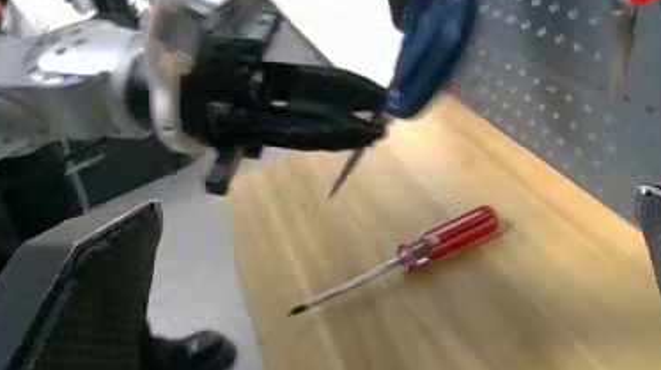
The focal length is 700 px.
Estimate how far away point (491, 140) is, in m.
0.674
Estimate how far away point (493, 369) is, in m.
0.428
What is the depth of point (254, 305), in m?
0.558
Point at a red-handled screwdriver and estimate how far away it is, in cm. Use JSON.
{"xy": [475, 227], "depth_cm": 54.9}
